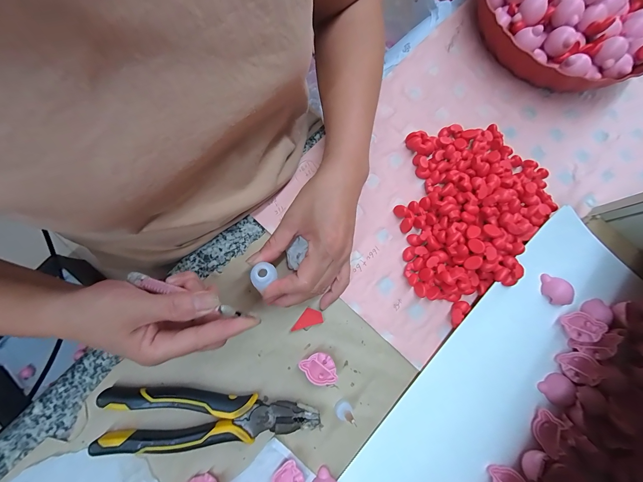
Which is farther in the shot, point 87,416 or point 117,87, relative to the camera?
point 87,416

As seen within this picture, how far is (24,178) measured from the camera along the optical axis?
0.146m

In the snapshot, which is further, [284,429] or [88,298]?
[284,429]

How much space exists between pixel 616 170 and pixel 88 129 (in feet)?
1.728

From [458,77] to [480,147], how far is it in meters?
0.112

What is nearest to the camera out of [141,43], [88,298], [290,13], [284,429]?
[141,43]

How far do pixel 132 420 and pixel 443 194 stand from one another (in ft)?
1.259

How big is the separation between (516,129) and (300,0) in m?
0.315

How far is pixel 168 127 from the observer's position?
0.179 metres

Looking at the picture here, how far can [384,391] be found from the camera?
28.0 centimetres

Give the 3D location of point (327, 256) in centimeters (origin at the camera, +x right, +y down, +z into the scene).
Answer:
(0.5, 1.3, 23.3)

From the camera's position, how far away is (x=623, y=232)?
31.2cm

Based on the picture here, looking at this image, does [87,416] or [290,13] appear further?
[87,416]

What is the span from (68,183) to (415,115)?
0.347 m

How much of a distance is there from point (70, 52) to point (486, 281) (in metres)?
0.367

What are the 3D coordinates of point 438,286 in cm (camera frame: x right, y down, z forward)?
(12.6, 4.9, 30.0)

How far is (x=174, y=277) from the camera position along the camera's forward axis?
250 millimetres

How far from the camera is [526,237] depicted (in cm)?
30.0

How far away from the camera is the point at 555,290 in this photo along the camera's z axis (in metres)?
0.289

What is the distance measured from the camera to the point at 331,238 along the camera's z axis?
9.12 inches

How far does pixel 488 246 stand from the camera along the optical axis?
282 mm

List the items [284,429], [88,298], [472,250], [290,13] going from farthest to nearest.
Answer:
[472,250]
[284,429]
[88,298]
[290,13]

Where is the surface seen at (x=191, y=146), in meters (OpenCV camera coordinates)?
(-0.090, -0.065, 0.193)
